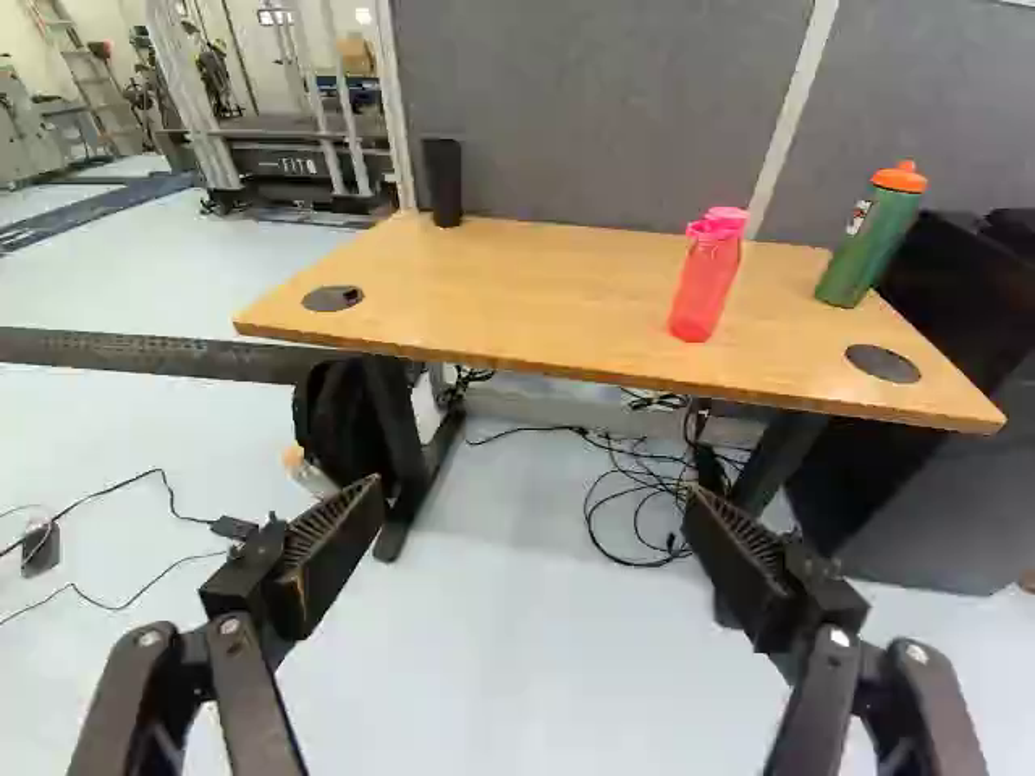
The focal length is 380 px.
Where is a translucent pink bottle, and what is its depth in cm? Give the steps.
Pixel: (709, 277)
Endpoints: (692, 341), (720, 208)
Size in the image = sqrt((720 - 692)^2 + (341 - 208)^2) = 136 px
Actual size ≈ 17.1 cm
Depth = focal length * actual size / size in the image = 380 * 17.1 / 136 = 47.8 cm
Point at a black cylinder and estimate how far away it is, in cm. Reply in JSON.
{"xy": [442, 181], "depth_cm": 82.6}
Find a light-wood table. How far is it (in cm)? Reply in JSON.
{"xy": [518, 291], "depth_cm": 66.1}
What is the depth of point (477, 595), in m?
0.94
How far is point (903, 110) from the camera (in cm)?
73.4
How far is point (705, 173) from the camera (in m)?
0.88
